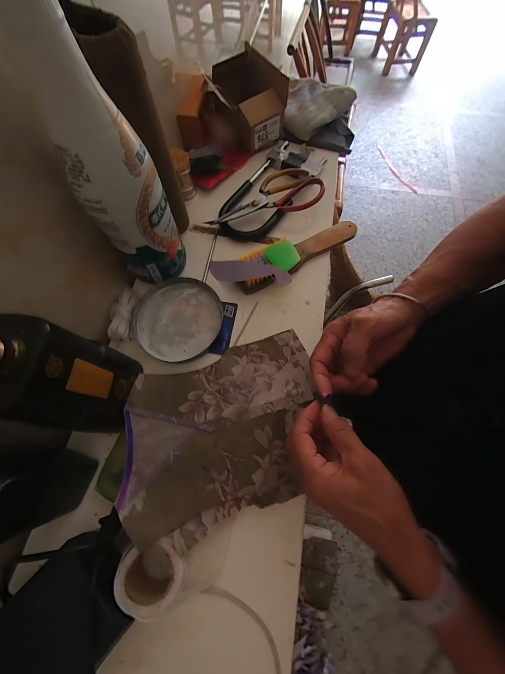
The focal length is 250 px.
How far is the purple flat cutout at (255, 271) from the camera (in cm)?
37.4
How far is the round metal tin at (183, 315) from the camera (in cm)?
36.6
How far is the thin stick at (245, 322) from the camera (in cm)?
37.2
